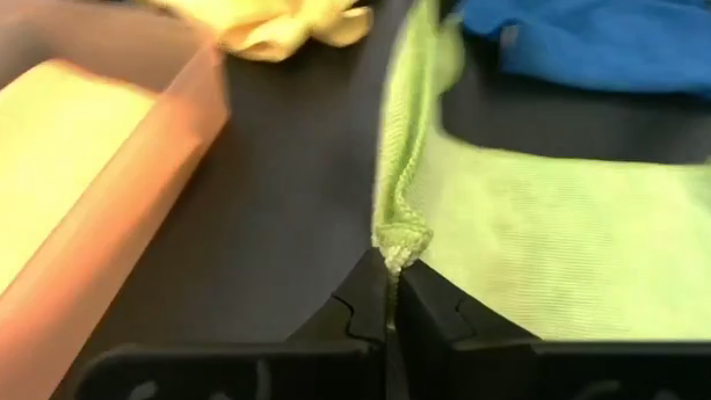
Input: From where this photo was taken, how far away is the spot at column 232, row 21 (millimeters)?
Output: 311
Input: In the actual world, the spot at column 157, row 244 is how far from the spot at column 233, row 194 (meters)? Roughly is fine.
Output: 0.05
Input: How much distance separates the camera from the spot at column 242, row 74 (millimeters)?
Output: 314
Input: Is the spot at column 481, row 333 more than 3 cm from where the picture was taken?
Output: Yep.
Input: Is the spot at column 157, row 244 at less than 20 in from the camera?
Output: Yep.
